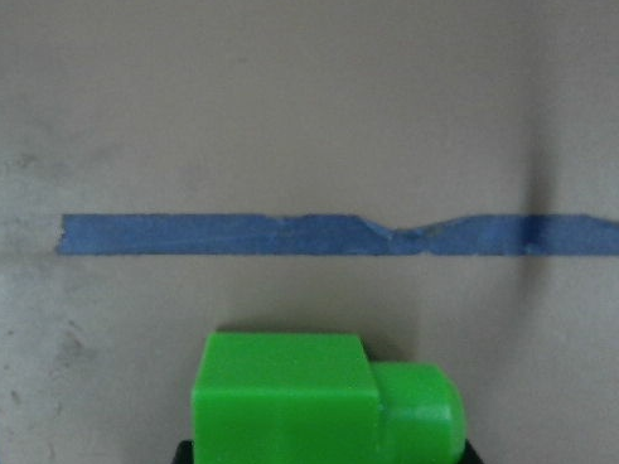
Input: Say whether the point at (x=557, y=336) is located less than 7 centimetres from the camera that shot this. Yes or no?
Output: No.
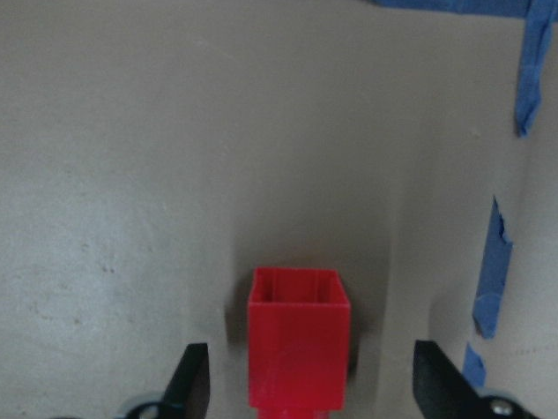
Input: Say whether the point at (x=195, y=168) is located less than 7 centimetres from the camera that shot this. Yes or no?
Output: No.
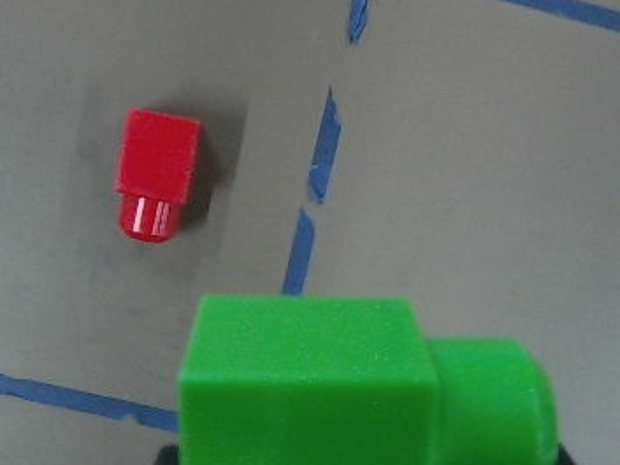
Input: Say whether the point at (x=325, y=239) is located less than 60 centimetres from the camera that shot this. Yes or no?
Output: Yes.
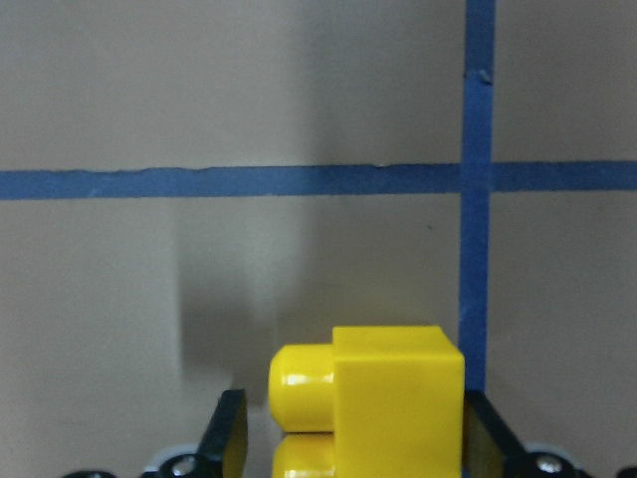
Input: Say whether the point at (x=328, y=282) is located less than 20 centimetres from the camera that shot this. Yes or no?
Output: Yes.
